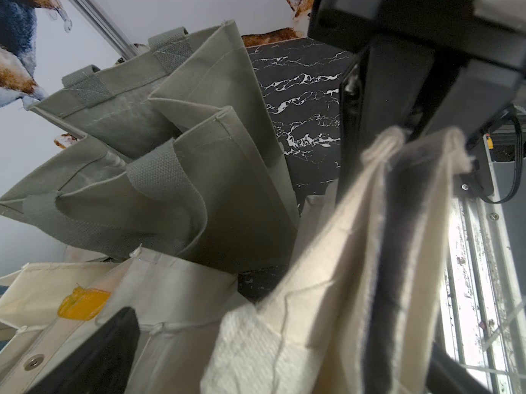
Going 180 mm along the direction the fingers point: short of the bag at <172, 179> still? No.
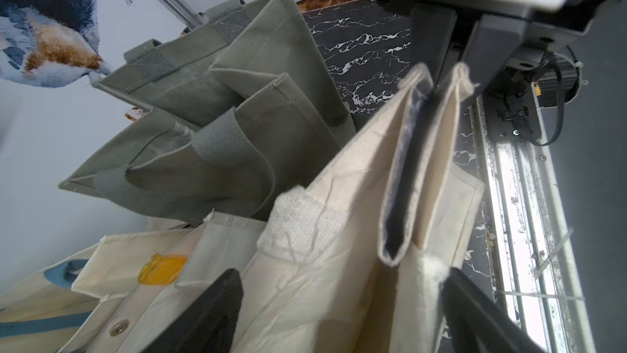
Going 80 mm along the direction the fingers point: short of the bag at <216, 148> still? Yes.
